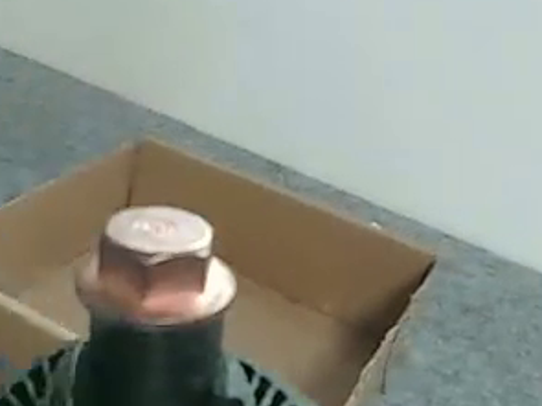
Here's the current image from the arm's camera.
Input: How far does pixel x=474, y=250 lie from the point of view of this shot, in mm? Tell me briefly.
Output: Seen from the camera, pixel x=474, y=250 lies at a depth of 474mm.
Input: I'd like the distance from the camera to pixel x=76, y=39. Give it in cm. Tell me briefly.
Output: The distance between the lens and pixel x=76, y=39 is 56.7cm.
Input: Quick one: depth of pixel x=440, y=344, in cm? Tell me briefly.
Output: Pixel x=440, y=344 sits 38.7cm from the camera.
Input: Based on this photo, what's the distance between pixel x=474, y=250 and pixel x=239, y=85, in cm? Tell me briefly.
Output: As the crow flies, pixel x=474, y=250 to pixel x=239, y=85 is 17.3cm.
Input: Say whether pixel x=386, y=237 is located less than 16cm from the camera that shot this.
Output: nope
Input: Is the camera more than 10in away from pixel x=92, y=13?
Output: yep
